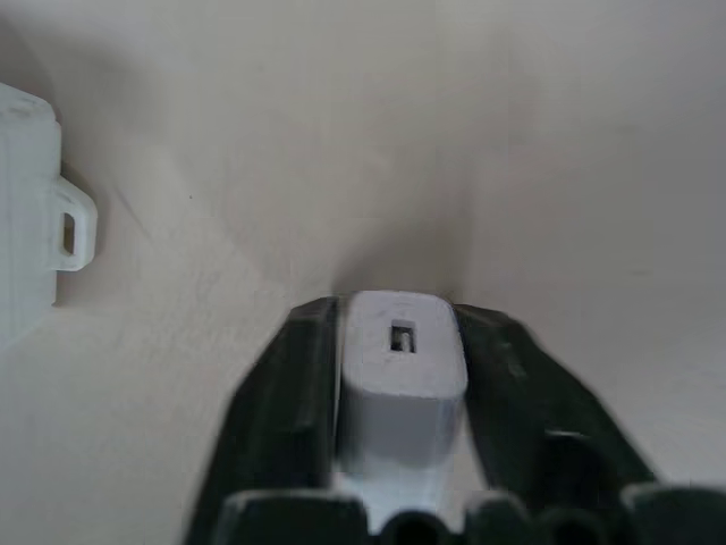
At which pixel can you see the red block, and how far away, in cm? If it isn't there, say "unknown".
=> unknown
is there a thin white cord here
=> no
